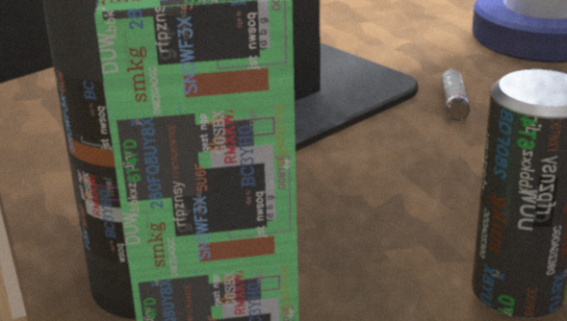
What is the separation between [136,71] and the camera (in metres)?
0.32

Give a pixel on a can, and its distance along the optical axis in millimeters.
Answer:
(531, 191), 428 millimeters

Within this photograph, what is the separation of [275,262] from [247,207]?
32 millimetres

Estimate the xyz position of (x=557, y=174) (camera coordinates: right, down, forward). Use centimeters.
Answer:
(13.9, 0.7, 42.2)

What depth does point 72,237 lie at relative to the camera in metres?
0.56

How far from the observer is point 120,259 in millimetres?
462

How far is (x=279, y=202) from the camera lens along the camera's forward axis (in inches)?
13.93

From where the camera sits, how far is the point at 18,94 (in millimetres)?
760

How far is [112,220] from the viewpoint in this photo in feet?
1.47

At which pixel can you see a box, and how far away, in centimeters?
(204,154), 33.7 centimeters

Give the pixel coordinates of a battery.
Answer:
(454, 95)

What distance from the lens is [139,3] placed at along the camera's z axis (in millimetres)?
310

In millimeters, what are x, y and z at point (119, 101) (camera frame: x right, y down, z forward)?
(-63, -23, 320)

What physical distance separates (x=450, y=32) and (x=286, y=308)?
0.56 m

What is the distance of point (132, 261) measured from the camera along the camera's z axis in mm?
357
